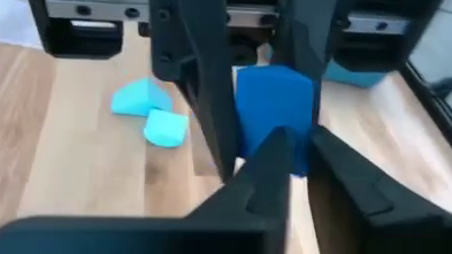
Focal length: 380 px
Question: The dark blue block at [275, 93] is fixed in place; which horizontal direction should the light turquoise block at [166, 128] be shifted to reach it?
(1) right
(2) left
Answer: 1

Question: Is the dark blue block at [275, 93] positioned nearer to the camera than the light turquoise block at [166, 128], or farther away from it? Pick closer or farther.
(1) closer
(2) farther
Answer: 1

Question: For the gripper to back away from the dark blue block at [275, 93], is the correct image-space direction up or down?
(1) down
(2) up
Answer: 1

